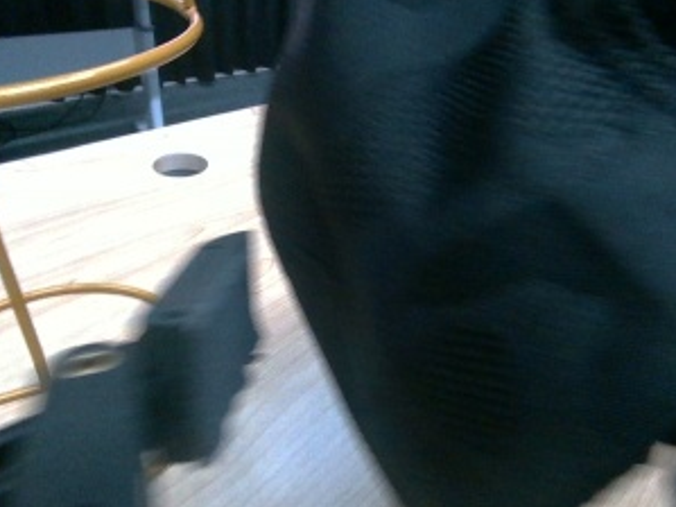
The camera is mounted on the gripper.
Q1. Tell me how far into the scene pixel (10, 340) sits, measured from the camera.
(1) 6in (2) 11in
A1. (2) 11in

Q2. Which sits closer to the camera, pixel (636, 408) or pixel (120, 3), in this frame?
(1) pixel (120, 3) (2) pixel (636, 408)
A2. (2) pixel (636, 408)

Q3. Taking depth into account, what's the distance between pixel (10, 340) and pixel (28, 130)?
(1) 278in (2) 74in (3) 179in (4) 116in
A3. (2) 74in

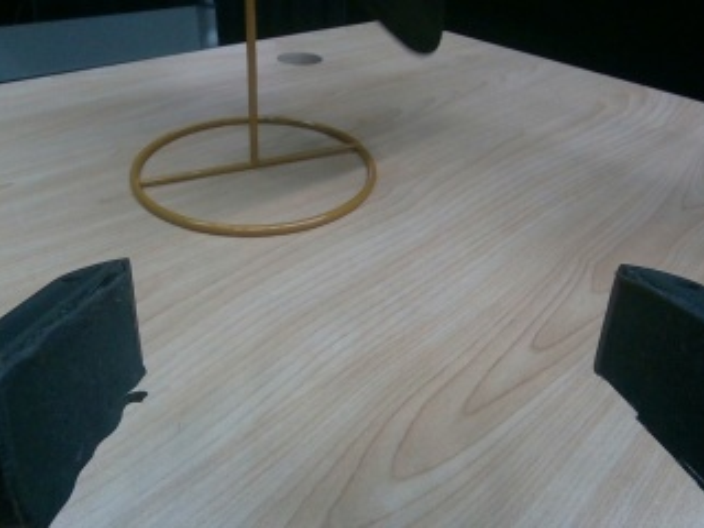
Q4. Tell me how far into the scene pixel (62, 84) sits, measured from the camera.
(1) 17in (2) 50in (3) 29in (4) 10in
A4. (1) 17in

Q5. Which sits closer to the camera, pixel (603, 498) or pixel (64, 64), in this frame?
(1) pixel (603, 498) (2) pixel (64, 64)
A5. (1) pixel (603, 498)

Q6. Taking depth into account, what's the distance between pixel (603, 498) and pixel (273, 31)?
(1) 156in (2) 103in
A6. (2) 103in

